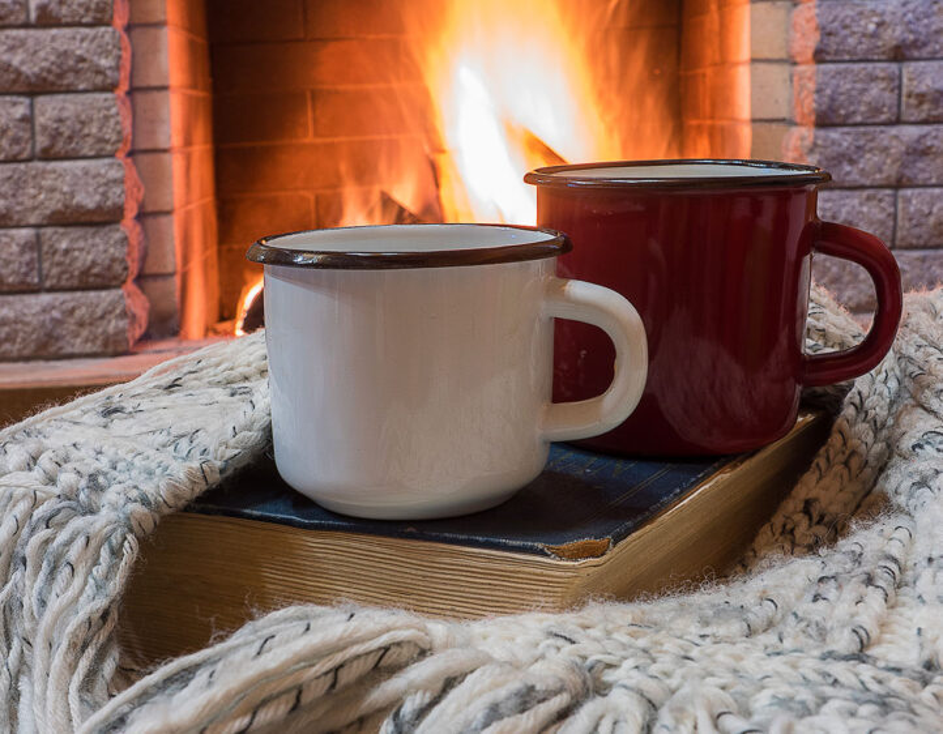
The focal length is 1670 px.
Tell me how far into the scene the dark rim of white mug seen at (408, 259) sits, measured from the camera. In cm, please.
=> The dark rim of white mug seen at (408, 259) sits about 45.3 centimeters away.
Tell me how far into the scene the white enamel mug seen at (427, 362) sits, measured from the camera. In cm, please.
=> The white enamel mug seen at (427, 362) sits about 46.2 centimeters away.
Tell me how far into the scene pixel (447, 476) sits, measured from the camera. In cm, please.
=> Pixel (447, 476) sits about 47.1 centimeters away.
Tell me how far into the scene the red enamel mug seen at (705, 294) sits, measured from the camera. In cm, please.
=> The red enamel mug seen at (705, 294) sits about 52.7 centimeters away.
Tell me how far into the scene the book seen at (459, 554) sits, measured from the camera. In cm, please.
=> The book seen at (459, 554) sits about 46.5 centimeters away.
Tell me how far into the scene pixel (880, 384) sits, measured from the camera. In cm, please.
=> Pixel (880, 384) sits about 60.1 centimeters away.
